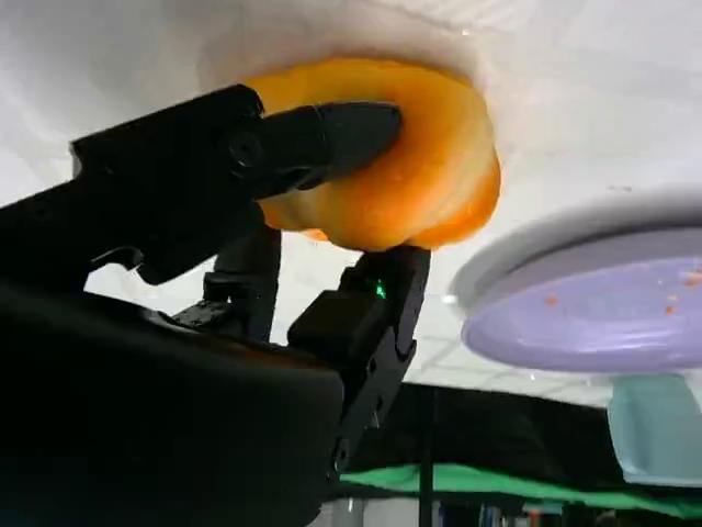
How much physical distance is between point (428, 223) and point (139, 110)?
11.6 cm

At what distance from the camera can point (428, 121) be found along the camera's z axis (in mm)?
119

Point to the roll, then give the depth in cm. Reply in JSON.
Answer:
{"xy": [406, 154], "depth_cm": 11.7}

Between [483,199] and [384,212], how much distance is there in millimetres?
44

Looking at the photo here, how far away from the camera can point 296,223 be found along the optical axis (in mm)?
134

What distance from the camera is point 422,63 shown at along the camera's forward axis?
135 mm

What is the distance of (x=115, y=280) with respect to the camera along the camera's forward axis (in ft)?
0.982

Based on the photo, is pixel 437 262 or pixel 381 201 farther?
pixel 437 262

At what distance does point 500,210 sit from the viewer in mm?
199

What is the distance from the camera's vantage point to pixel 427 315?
325 millimetres

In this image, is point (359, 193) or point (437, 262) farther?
point (437, 262)

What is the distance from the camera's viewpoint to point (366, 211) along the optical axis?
117mm

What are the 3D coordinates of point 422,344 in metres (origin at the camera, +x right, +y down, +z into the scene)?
(0.064, 0.068, 0.384)

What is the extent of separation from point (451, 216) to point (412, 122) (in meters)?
0.031

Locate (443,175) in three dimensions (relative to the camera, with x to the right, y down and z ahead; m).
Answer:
(0.025, -0.025, 0.118)

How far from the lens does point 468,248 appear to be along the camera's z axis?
0.760 ft
